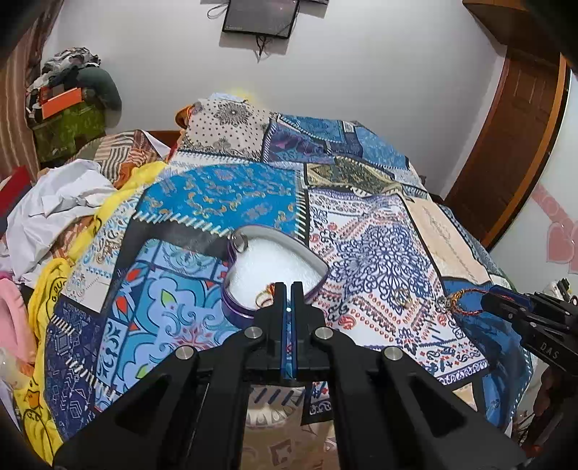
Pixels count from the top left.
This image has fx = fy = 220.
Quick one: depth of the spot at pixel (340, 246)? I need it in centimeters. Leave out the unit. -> 27.8
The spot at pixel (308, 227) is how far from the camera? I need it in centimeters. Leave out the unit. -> 28.7
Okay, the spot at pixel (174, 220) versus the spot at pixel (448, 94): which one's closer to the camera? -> spot at pixel (174, 220)
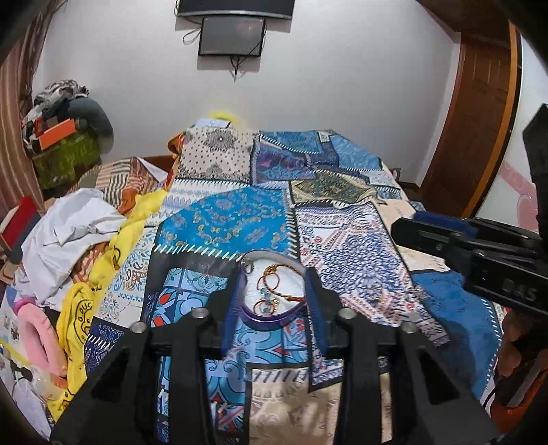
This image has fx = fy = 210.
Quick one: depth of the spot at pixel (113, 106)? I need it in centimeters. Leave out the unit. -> 101.7
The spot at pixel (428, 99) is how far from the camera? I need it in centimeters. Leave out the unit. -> 135.4
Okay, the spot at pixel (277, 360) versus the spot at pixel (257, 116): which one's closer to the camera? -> spot at pixel (277, 360)
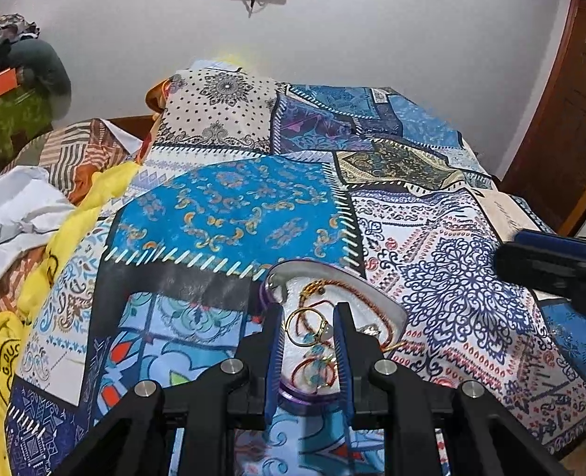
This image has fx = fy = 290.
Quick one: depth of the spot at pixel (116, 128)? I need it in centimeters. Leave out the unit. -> 70.7
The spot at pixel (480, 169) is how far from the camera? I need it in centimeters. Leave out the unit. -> 58.4
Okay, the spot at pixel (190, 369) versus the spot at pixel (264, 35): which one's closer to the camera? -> spot at pixel (190, 369)
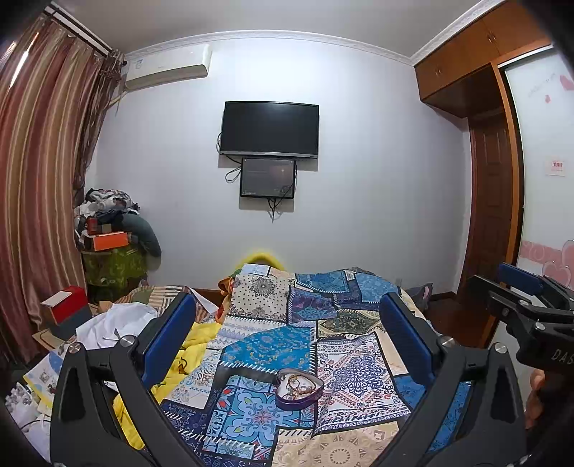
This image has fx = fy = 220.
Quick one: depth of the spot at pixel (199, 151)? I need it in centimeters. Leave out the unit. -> 155.7
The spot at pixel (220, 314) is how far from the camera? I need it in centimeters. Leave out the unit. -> 83.1
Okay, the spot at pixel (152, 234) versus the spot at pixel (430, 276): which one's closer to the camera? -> spot at pixel (152, 234)
